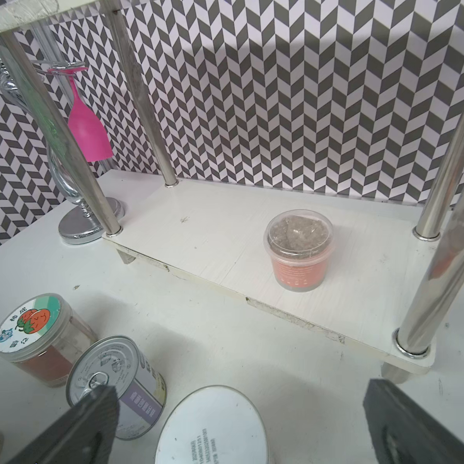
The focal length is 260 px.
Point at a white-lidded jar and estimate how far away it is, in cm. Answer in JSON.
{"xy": [212, 430], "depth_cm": 19.0}
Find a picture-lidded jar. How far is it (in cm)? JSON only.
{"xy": [42, 335], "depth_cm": 29.2}
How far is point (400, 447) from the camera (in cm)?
7.2
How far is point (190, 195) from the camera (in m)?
0.486
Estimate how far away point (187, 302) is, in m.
0.396
